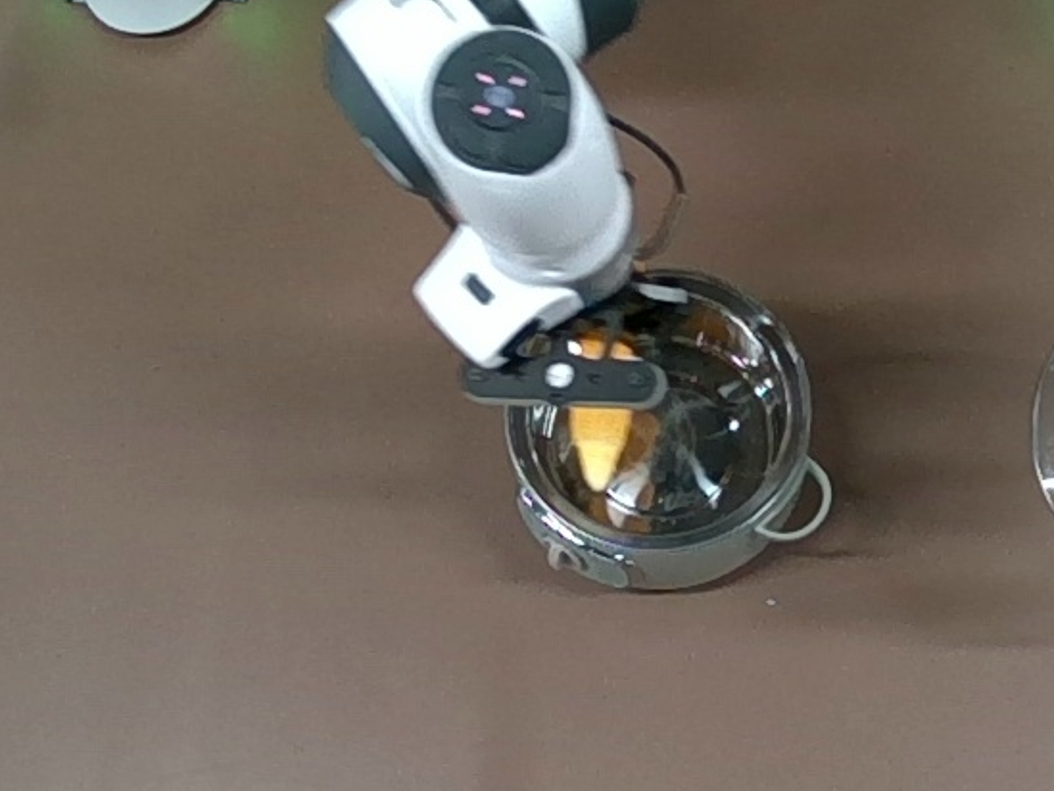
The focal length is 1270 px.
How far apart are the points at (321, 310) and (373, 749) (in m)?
0.403
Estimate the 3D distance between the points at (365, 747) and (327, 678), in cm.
6.7
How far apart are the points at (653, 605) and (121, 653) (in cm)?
45.0
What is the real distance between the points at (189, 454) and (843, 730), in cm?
61.8
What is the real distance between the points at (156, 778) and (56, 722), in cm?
9.9
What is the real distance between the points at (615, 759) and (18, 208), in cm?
77.9
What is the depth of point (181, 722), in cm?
104.7
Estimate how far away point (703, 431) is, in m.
1.074
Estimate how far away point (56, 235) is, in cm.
121.2
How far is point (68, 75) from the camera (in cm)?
126.8
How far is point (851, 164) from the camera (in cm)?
121.1
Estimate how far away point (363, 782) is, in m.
1.030
